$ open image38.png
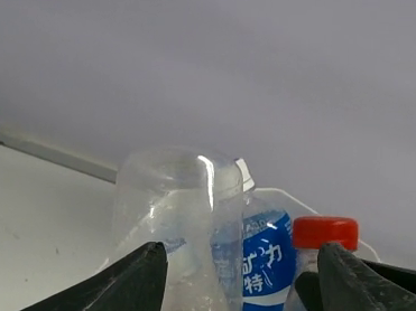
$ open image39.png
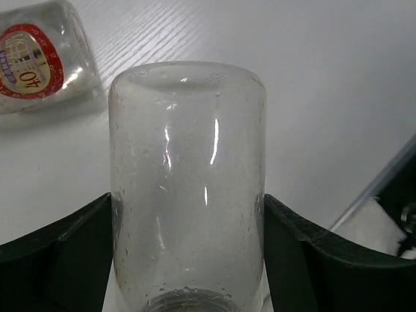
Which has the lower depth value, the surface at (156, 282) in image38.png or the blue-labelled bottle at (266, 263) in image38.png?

The surface at (156, 282) in image38.png.

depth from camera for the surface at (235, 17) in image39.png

~239mm.

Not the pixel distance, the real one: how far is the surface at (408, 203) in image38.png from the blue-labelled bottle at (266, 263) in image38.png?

~433mm.

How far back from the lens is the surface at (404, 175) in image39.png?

~257mm.

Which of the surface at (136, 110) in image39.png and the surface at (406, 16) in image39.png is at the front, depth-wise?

The surface at (136, 110) in image39.png.

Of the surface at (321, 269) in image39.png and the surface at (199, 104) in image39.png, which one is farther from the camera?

The surface at (199, 104) in image39.png.

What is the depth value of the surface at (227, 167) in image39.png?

~138mm.

